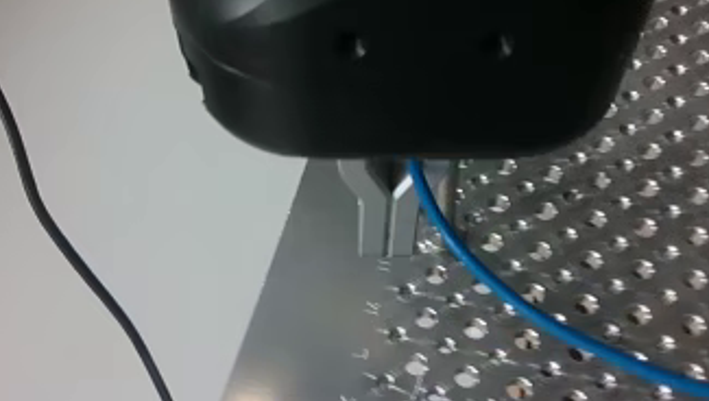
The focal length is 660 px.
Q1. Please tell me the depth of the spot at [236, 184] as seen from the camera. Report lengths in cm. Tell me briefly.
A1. In camera coordinates, the spot at [236, 184] has a depth of 32.0 cm.

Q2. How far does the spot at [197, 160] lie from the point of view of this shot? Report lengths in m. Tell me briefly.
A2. The camera is separated from the spot at [197, 160] by 0.329 m.

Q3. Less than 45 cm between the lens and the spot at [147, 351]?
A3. Yes.

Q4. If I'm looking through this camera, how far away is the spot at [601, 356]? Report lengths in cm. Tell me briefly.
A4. In this image, the depth of the spot at [601, 356] is roughly 25.5 cm.

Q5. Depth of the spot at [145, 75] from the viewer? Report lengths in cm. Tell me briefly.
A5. The camera sees the spot at [145, 75] at a depth of 36.2 cm.

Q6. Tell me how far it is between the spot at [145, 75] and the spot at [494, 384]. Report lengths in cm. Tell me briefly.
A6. The real-world distance between the spot at [145, 75] and the spot at [494, 384] is approximately 24.3 cm.

